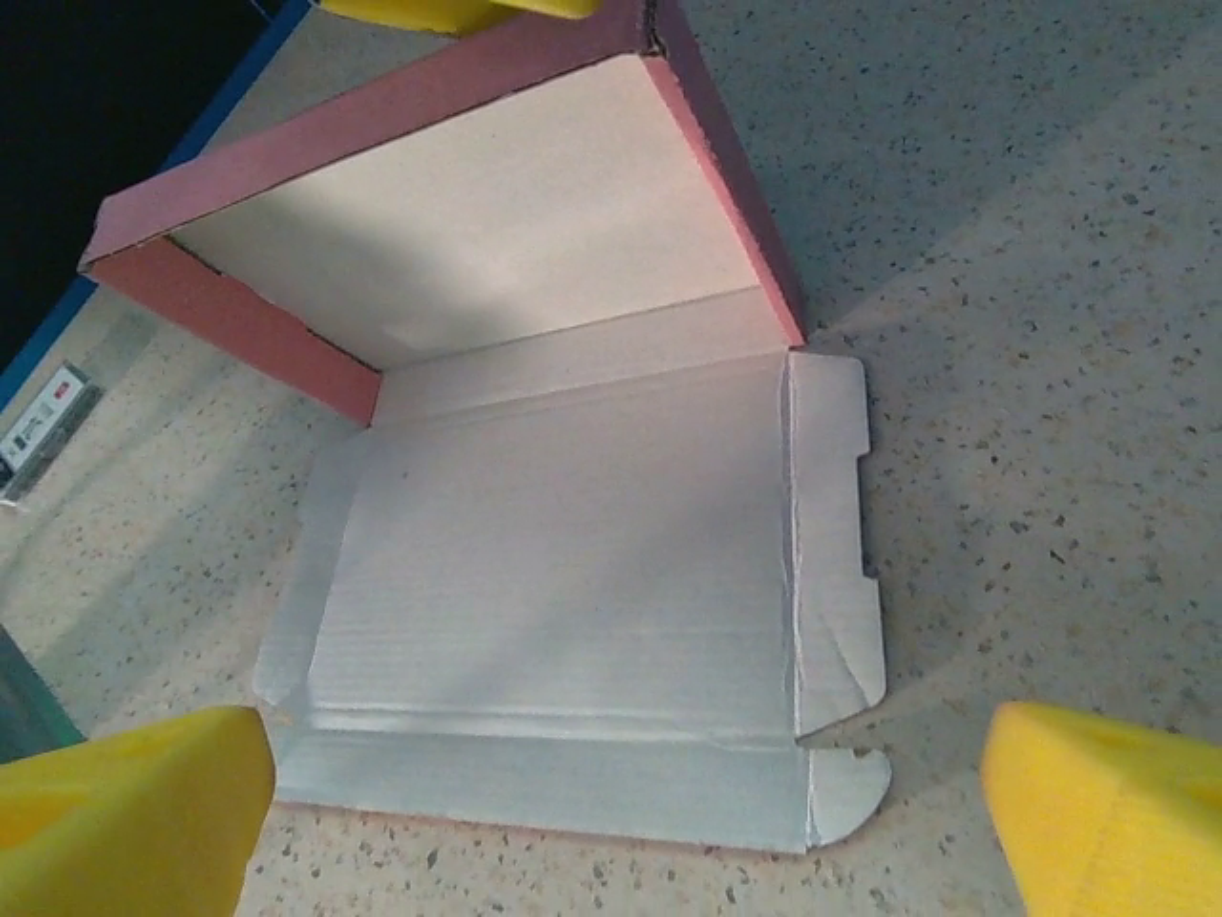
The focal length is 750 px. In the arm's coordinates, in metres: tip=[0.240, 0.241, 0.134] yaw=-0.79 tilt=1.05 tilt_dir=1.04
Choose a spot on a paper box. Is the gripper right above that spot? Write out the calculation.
Paper box: pixel (579, 606)
Where the gripper would land: (825, 823)
Offset right in the image: about -0.072 m
Offset up in the image: about 0.070 m
Image right, in the arm's axes = (cos(yaw), sin(yaw)) = (cos(-0.79), sin(-0.79)) = (0.704, -0.710)
Image up, in the arm's axes = (-sin(yaw), cos(yaw)) = (0.710, 0.704)
Move = offset right * image right + offset up * image up = -0.072 * (0.704, -0.710) + 0.070 * (0.710, 0.704) = (-0.001, 0.100) m
Target = tip + move = (0.240, 0.241) + (-0.001, 0.100) = (0.239, 0.341) m
Distance to move = sqrt((-0.001)^2 + 0.100^2) = 0.100 m
Lined up (within 0.02 m)? 0.100 >= 0.02, so no
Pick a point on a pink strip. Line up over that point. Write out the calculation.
Pink strip: pixel (159, 276)
Where the gripper would land: (825, 823)
Offset right in the image: about -0.173 m
Offset up in the image: about 0.165 m
Image right, in the arm's axes = (cos(yaw), sin(yaw)) = (cos(-0.79), sin(-0.79)) = (0.704, -0.710)
Image up, in the arm's axes = (-sin(yaw), cos(yaw)) = (0.710, 0.704)
Move = offset right * image right + offset up * image up = -0.173 * (0.704, -0.710) + 0.165 * (0.710, 0.704) = (-0.005, 0.239) m
Target = tip + move = (0.240, 0.241) + (-0.005, 0.239) = (0.235, 0.480) m
Distance to move = sqrt((-0.005)^2 + 0.239^2) = 0.239 m
Already lined up (within 0.02 m)? 0.239 >= 0.02, so no
